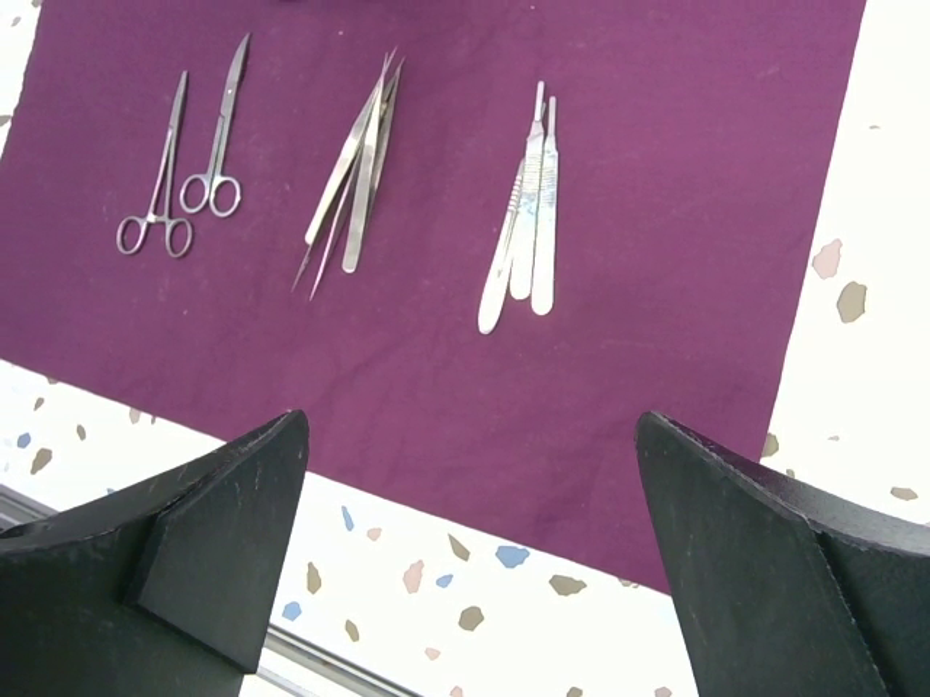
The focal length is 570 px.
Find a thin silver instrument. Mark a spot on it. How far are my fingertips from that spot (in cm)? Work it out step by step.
Where the fingertips would meet: pixel (471, 426), depth: about 14.9 cm
Thin silver instrument: pixel (544, 267), depth: about 31.5 cm
Ahead = object depth - fingertip depth = 31.5 - 14.9 = 16.6 cm
Right of the fingertips: about 3.9 cm
Down from the fingertips: about -6.7 cm
Total distance = sqrt(ahead^2 + right^2 + down^2) = sqrt(16.6^2 + 3.9^2 + (-6.7)^2) = 18.3 cm
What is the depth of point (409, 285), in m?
0.343
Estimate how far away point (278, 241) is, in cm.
37.7
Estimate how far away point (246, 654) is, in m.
0.109
